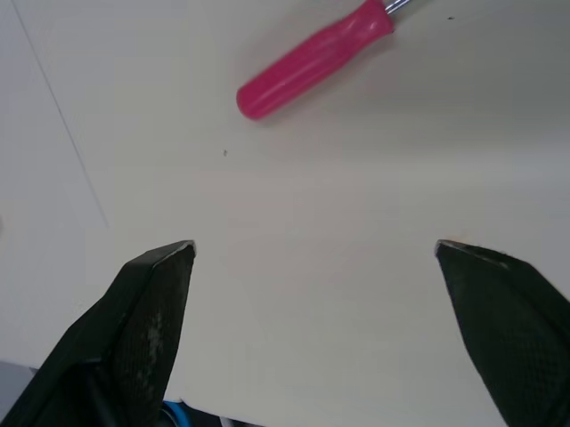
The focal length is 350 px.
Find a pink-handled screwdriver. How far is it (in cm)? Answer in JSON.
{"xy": [312, 58], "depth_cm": 17.1}
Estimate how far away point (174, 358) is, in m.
0.083
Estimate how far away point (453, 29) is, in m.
0.162
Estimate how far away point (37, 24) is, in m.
0.255
